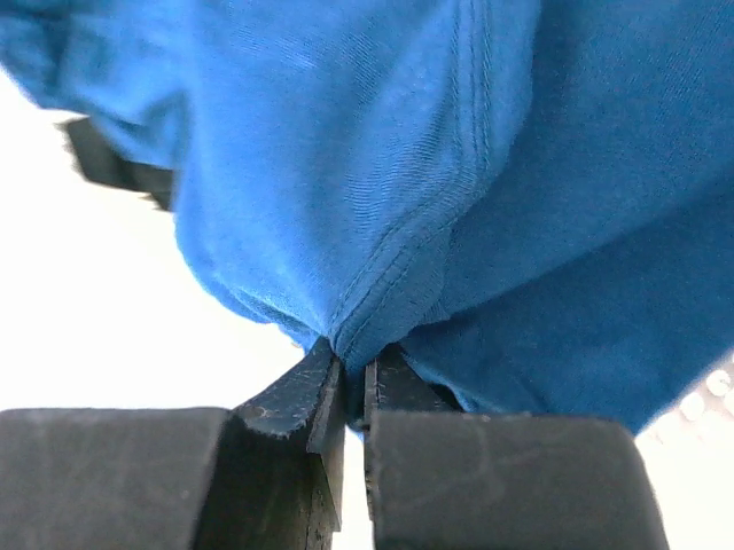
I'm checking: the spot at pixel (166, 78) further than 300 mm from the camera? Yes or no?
No
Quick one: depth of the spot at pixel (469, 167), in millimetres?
106
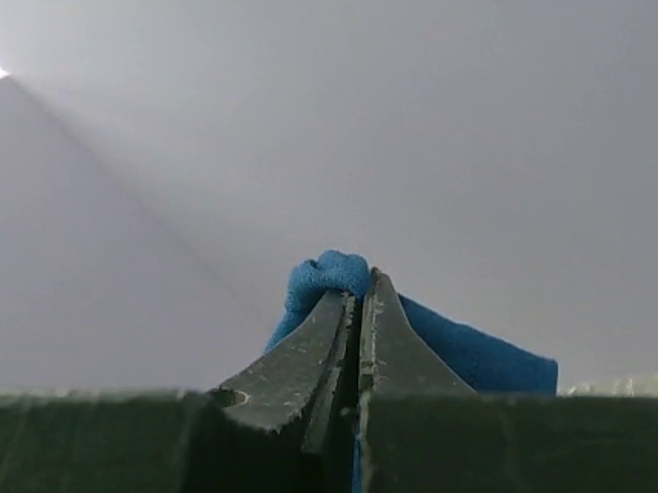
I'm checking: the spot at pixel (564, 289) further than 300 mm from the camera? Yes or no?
Yes
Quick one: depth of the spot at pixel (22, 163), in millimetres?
965
